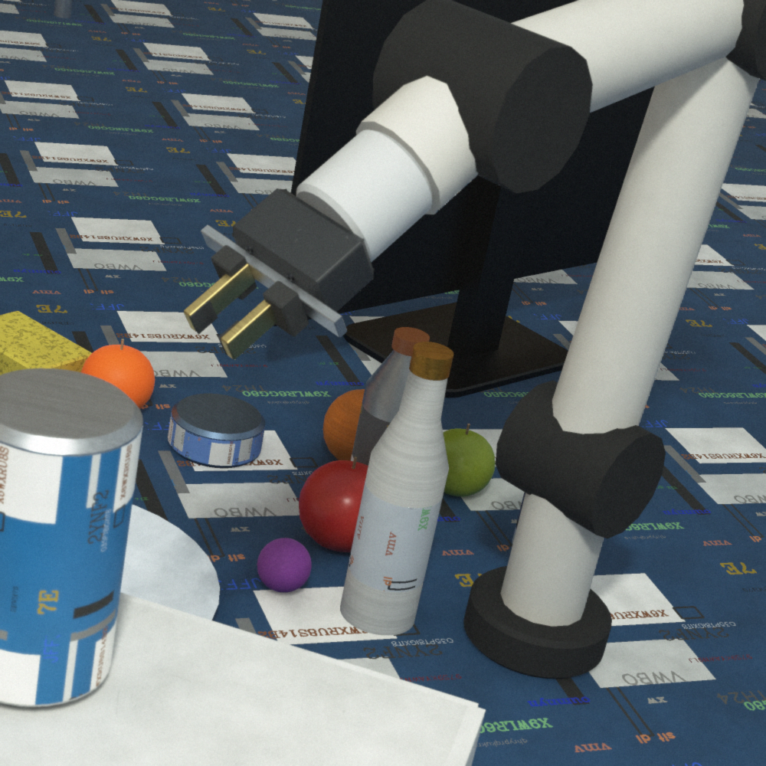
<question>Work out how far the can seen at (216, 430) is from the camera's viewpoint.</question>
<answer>The camera is separated from the can seen at (216, 430) by 1.47 meters.</answer>
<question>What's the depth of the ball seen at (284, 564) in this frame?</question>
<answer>The estimated depth of the ball seen at (284, 564) from the camera is 1.29 meters.</answer>
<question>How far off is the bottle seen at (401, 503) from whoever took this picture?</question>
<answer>Seen from the camera, the bottle seen at (401, 503) lies at a depth of 1.24 meters.</answer>
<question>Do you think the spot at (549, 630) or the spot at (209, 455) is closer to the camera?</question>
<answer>Between the spot at (549, 630) and the spot at (209, 455), the one more in the foreground is the spot at (549, 630).</answer>
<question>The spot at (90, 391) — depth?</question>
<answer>The spot at (90, 391) is at a depth of 0.65 meters.</answer>
